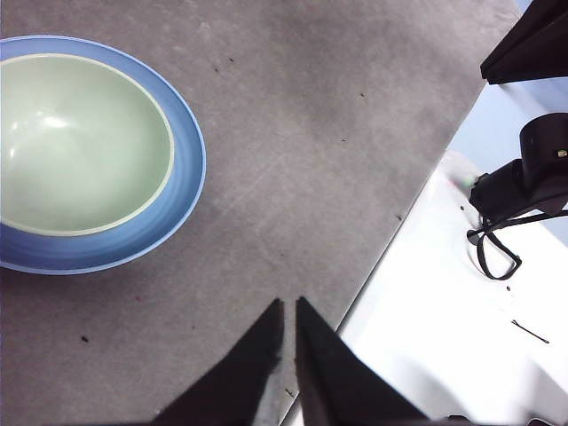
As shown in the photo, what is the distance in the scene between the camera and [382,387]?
0.076 m

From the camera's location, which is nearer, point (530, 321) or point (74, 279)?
point (74, 279)

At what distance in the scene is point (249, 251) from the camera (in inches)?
14.15

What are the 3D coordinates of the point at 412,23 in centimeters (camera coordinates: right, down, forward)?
(18.2, -28.4, 60.6)

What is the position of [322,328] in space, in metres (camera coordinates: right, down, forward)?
(0.008, 0.029, 0.100)

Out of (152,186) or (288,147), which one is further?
(288,147)

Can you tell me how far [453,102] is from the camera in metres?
0.575

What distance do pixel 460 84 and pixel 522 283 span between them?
29.7cm

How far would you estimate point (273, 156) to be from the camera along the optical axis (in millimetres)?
408

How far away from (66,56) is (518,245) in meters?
0.526

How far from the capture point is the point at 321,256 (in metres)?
0.389

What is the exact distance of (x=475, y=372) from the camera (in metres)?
0.413

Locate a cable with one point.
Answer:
(482, 256)

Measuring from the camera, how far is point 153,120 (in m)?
0.310

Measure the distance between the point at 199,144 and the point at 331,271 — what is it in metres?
0.170

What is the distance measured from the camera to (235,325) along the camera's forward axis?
0.329m

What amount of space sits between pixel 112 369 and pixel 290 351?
0.451ft
